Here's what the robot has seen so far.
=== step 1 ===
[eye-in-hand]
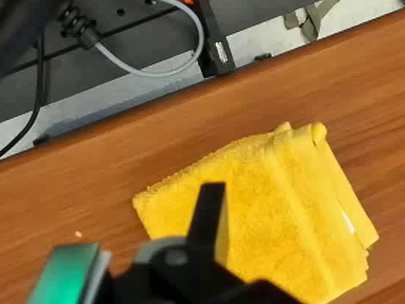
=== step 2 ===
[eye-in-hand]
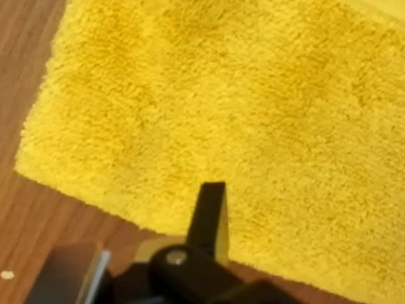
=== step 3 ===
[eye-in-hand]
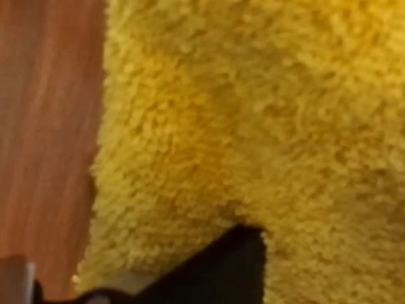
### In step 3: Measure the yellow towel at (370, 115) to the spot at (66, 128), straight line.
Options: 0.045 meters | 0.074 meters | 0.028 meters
0.074 meters

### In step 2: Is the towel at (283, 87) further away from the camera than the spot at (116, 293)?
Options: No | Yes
Yes

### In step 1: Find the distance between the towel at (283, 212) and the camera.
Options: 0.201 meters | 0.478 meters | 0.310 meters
0.478 meters

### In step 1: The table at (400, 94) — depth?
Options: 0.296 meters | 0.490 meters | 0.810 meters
0.490 meters

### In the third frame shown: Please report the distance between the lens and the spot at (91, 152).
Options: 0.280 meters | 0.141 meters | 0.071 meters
0.141 meters

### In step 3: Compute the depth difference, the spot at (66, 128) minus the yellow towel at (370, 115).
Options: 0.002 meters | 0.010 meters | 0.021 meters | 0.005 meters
0.021 meters

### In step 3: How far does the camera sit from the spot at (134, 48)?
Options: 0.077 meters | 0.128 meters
0.128 meters

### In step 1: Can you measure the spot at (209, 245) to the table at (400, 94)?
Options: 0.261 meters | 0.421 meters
0.421 meters

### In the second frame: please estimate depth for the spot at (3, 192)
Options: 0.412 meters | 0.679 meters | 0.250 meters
0.250 meters

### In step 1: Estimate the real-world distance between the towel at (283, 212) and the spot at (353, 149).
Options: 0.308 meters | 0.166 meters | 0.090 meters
0.090 meters

